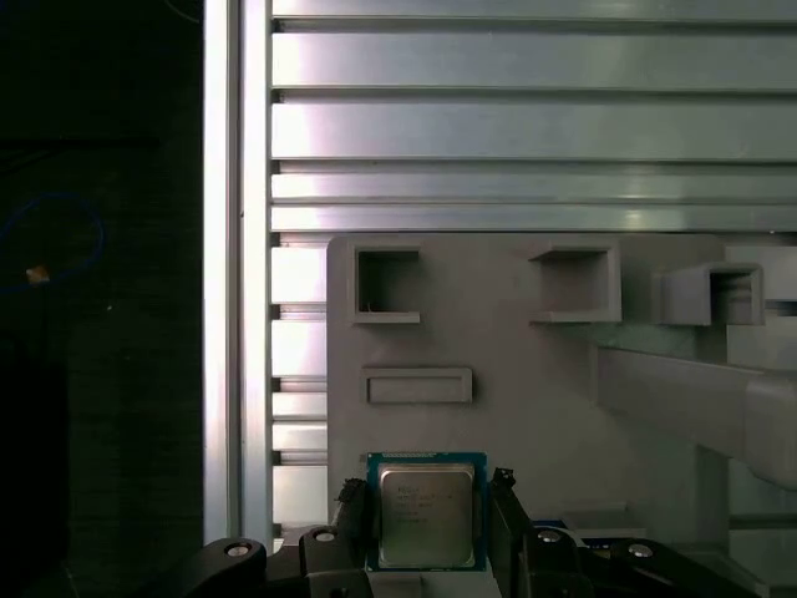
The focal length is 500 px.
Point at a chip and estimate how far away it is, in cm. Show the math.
Location: (430, 492)
Edge pixels: (427, 454), (427, 569)
Size in pixels = 569 - 454 = 115 px
Real size ≈ 3.4 cm
Depth = focal length × real size / size in pixels = 500 × 3.4 / 115 = 14.8 cm
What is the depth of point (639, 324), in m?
0.267
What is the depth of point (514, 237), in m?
0.267
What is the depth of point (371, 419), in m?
0.265
